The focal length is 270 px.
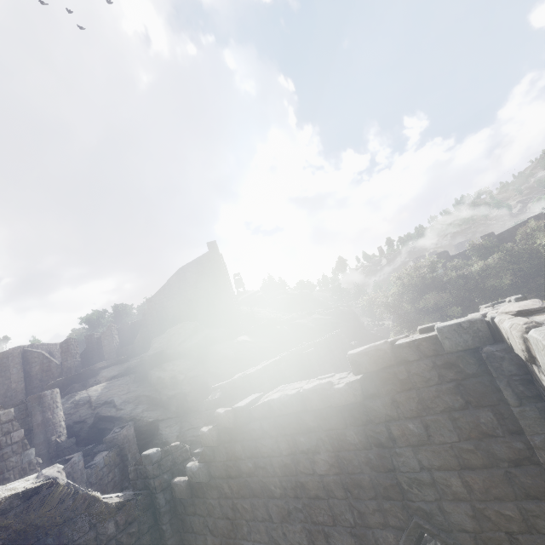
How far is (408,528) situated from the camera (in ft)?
14.5

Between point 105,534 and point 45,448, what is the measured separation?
17027mm

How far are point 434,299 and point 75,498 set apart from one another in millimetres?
24182

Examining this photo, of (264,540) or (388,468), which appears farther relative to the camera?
(264,540)

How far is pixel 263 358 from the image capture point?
27.0 metres

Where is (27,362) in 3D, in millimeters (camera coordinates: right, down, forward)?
(-28160, 10334, 31344)

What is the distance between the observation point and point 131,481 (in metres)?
8.04

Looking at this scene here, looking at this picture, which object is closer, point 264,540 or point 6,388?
point 264,540

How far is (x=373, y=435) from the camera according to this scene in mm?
4832

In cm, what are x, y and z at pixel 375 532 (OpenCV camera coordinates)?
(179, 454, 476)

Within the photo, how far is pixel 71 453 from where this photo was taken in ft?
60.2

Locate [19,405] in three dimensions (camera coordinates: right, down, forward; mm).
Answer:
(-17722, 9323, 19062)

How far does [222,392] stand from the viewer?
35.3ft

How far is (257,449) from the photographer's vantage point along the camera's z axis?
20.0 ft

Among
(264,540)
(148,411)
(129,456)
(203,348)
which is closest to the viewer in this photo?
(264,540)

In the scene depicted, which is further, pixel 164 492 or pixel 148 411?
pixel 148 411

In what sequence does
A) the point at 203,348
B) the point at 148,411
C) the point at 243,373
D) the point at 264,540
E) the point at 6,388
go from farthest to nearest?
the point at 6,388
the point at 203,348
the point at 148,411
the point at 243,373
the point at 264,540

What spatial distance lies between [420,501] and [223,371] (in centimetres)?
2167

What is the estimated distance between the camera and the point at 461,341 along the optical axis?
4023 millimetres

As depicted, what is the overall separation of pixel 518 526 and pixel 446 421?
4.87 feet

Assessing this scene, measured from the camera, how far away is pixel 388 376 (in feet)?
15.5

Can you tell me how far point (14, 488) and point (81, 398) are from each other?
21846mm

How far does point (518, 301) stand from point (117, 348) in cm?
3698
